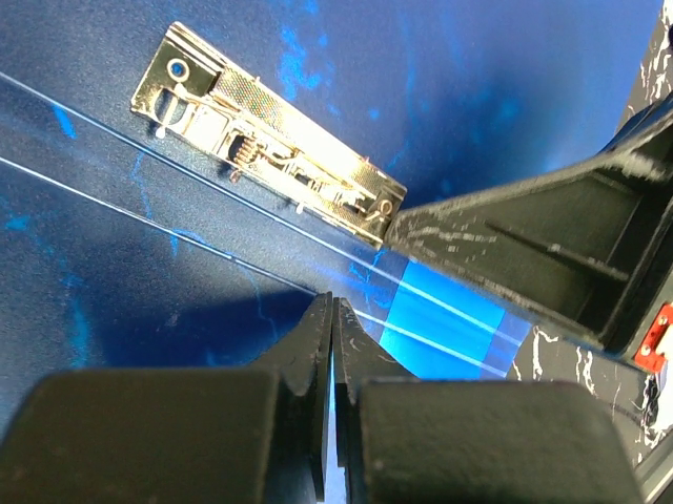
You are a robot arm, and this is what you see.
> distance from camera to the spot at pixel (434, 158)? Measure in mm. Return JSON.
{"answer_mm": 174}
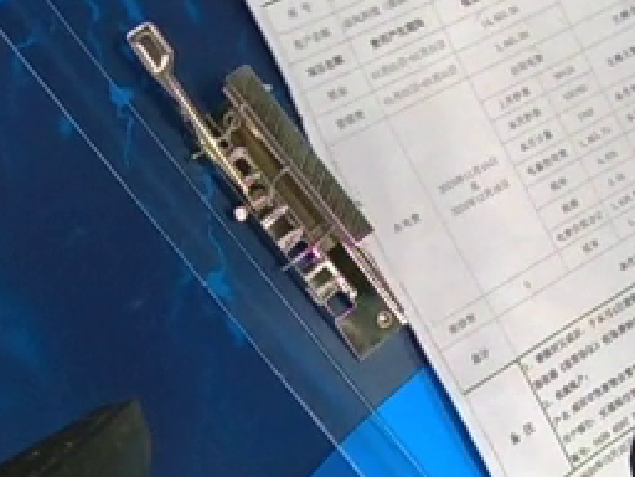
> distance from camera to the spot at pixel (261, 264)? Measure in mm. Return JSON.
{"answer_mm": 337}
